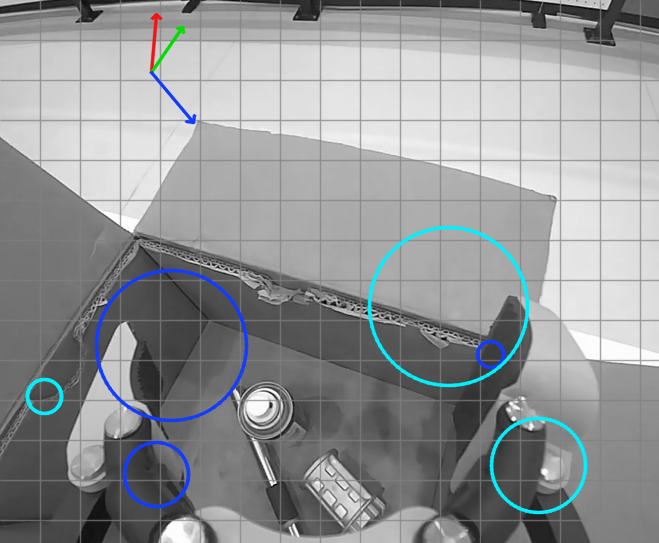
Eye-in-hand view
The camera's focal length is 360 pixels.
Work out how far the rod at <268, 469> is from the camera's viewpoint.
30 centimetres.
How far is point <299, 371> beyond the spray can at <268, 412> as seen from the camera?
12 centimetres.
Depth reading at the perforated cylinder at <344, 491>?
27 centimetres.
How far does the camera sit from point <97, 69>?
184 centimetres.
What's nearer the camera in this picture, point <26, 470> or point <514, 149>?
Point <26, 470>.
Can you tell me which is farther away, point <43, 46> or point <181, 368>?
Point <43, 46>.
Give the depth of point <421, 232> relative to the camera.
26 centimetres.
